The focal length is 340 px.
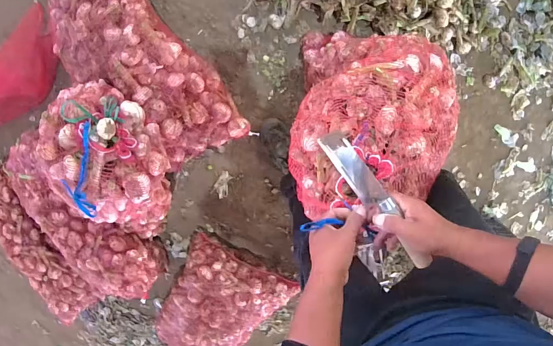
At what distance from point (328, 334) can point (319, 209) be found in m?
0.28

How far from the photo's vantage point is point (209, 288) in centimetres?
112.3

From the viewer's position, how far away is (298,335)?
0.40 meters

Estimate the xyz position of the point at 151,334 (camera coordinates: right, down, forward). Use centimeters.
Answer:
(-65.3, 81.9, 148.6)

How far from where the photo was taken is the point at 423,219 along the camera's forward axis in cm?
42.6

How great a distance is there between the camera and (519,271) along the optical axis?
0.33 m

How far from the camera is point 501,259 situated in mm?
351

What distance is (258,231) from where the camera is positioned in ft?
4.14

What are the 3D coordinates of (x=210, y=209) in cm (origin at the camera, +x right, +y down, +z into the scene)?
(-24.5, 13.6, 123.0)

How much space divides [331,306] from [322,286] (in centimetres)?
3.1

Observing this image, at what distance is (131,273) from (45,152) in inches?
18.67

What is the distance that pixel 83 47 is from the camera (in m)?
0.75

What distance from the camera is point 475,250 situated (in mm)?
377

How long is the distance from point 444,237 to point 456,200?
12.37 inches

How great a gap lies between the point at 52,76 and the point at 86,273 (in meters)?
0.66

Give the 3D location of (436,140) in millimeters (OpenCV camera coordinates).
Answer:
(300, -58, 584)

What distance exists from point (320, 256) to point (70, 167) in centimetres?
54.7

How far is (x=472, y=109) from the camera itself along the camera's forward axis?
1.09 metres
